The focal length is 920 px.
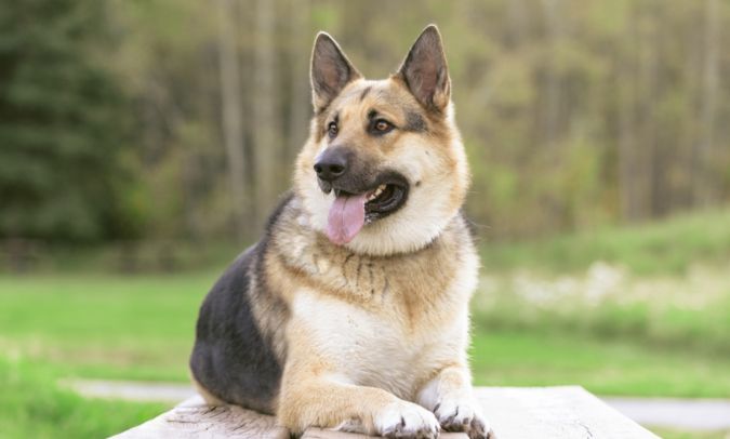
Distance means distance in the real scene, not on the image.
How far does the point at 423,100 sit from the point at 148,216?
1189 inches

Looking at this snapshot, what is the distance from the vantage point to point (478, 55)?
94.5 ft

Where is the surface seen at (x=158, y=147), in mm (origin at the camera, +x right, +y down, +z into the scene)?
(-8095, -2819, 36125)

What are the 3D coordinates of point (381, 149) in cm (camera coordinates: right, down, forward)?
(6, -26, 347)

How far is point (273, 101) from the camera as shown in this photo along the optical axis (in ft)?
96.9

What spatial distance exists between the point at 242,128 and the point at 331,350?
94.6 ft

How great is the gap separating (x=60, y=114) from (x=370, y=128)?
2903cm

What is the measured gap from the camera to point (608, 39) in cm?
3509

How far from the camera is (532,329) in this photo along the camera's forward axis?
568 inches

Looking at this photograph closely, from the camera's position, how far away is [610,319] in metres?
13.9

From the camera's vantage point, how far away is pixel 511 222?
30.0m

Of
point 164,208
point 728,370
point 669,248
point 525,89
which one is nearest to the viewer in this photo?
point 728,370

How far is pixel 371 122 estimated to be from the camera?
3.54 meters

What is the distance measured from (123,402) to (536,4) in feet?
98.2

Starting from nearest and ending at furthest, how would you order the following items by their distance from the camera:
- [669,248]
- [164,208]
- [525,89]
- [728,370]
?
[728,370] → [669,248] → [525,89] → [164,208]

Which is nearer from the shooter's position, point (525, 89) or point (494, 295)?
point (494, 295)

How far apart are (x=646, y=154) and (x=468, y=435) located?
126 ft

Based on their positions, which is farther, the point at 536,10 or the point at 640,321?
the point at 536,10

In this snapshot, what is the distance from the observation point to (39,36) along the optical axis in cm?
3017

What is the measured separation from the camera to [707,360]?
40.0 feet

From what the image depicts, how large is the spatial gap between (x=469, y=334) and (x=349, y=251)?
26.5 inches

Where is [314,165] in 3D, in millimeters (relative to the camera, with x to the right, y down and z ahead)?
(-186, -195, 3365)

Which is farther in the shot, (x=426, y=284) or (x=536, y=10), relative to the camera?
(x=536, y=10)
